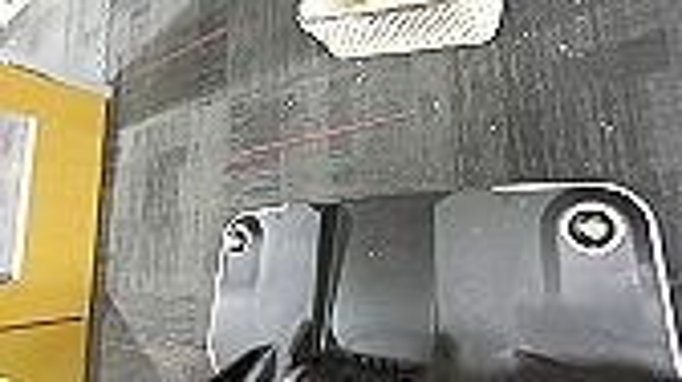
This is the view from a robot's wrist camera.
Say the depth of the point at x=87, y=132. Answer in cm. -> 149.0cm
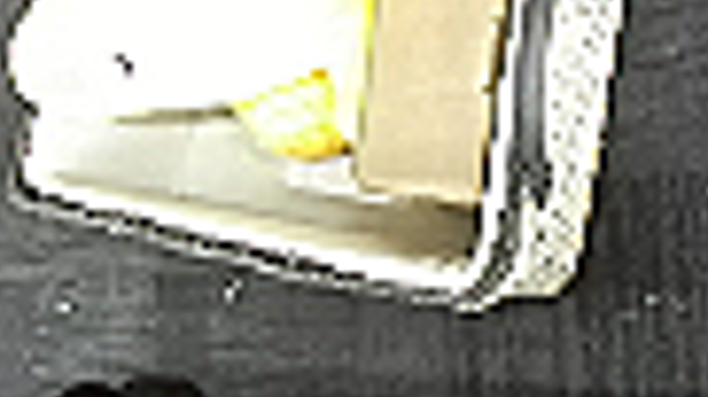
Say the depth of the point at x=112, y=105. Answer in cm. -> 48.7cm
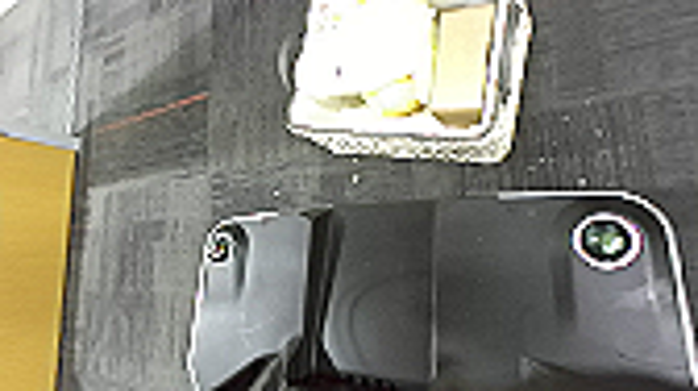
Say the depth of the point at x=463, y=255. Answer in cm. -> 43.4cm
